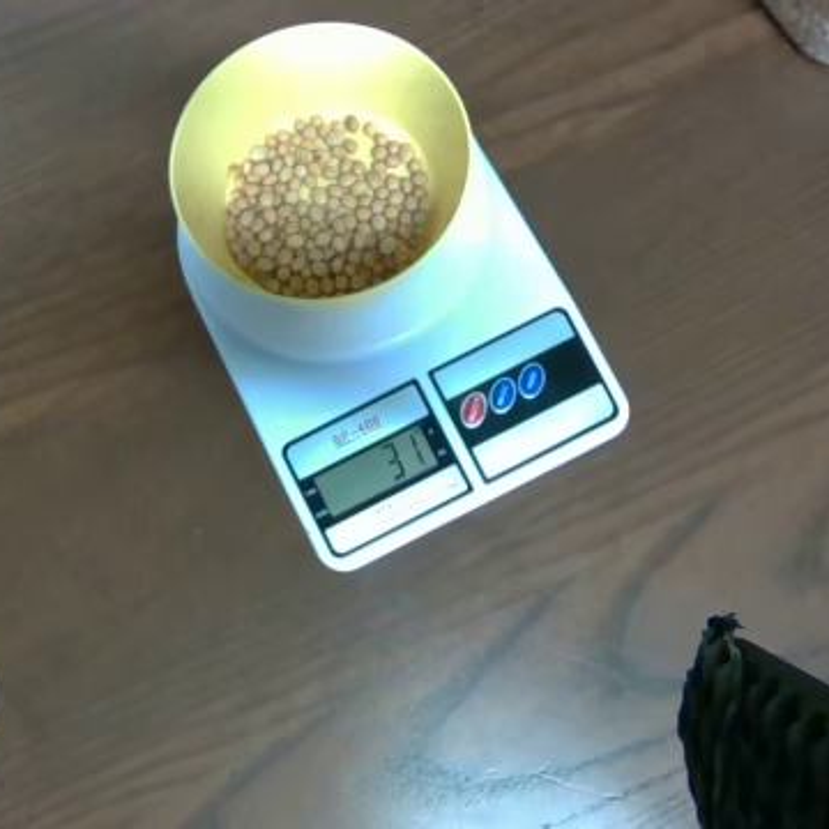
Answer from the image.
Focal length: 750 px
Prompt: My fingers vs the small pale yellow-green bowl seen at x=328, y=70: how far apart, left to right? Answer in a sentence.
Response: With respect to the gripper tips, the lateral displacement of the small pale yellow-green bowl seen at x=328, y=70 is 0.6 centimeters left.

Prompt: In the wrist camera, up or down from the end effector centerline, how far is the small pale yellow-green bowl seen at x=328, y=70? Answer in a sentence.
Response: To bring the jaws onto the small pale yellow-green bowl seen at x=328, y=70 vertically in the wrist view, the gripper should travel 6.5 centimeters up.

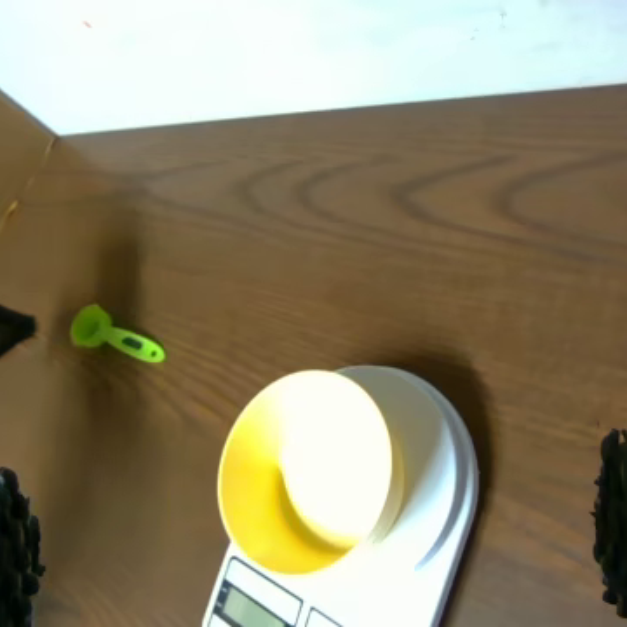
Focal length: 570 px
Prompt: My fingers vs the small pale yellow-green bowl seen at x=309, y=443: how far apart, left to right? Answer in a sentence.
Response: With respect to the gripper tips, the lateral displacement of the small pale yellow-green bowl seen at x=309, y=443 is 0.6 centimeters right.

Prompt: In the wrist camera, up or down from the end effector centerline, how far is the scale seen at x=385, y=586? Answer in a sentence.
Response: To bring the jaws onto the scale seen at x=385, y=586 vertically in the wrist view, the gripper should travel 20.9 centimeters down.

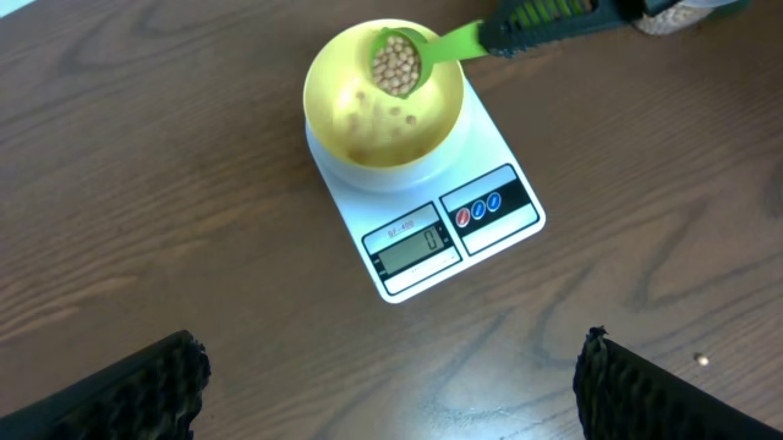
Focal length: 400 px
Prompt: My fingers vs the pale yellow-green bowl seen at x=382, y=130: how far apart, left to right? Answer in a sentence.
Response: With respect to the gripper tips, the lateral displacement of the pale yellow-green bowl seen at x=382, y=130 is 1.0 centimeters left.

